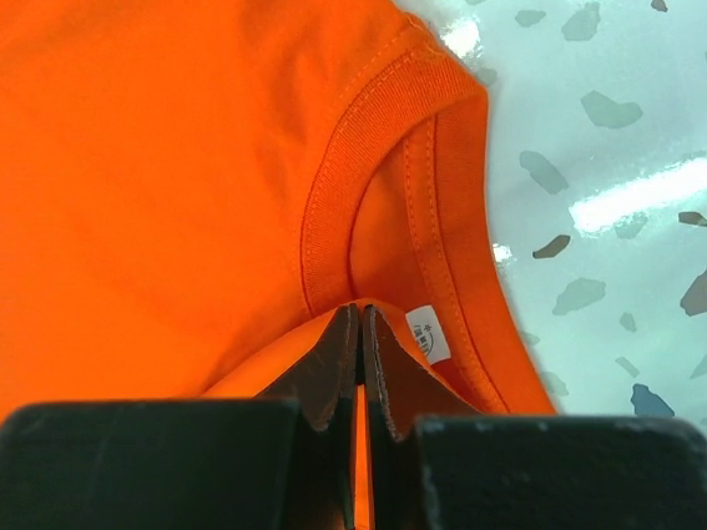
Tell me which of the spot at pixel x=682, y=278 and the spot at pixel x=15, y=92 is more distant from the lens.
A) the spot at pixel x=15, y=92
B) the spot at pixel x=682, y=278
A
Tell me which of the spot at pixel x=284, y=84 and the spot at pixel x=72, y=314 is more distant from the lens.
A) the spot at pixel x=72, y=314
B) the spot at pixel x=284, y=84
A
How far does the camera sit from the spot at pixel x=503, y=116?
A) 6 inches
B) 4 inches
A
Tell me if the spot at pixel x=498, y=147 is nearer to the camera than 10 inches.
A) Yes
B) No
A
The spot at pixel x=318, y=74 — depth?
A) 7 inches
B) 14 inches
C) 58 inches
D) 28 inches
A
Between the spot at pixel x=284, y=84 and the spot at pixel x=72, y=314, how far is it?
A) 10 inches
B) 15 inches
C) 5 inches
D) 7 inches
D
